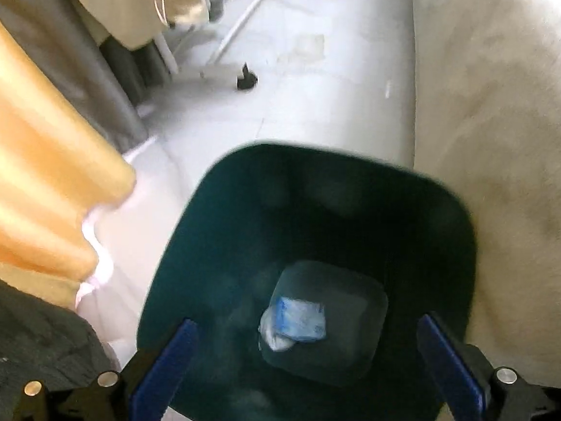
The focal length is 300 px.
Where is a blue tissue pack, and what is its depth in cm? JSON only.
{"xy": [300, 320], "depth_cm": 41.2}
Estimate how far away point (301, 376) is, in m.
0.40
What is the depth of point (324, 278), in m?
0.46
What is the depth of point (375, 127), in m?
0.57
